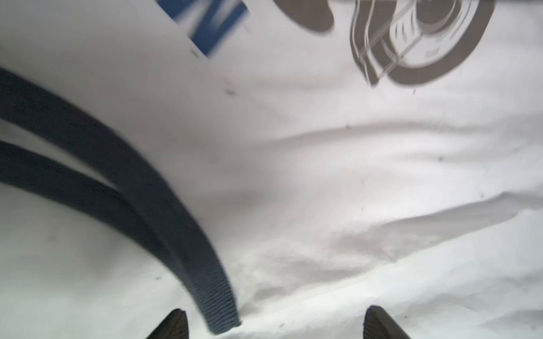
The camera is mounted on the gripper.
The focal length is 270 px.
Give me the range from the camera to the navy strap at pixel (184, 246). Round it. Tell me briefly.

Maybe 13 cm.

I want to know how far the surface at (414, 152) is from the camera. Round it. Tell me briefly.

The camera is 16 cm from the surface at (414, 152).

Find the distance between the surface at (84, 45) and the camera. Round it. Tell me briefly.

Its depth is about 11 cm.

What distance is the surface at (484, 176) from the camera at? Round it. Tell me briefly.

Estimated at 18 cm.

Say the depth of the surface at (450, 292). Round it. Tell me briefly.

Roughly 19 cm.

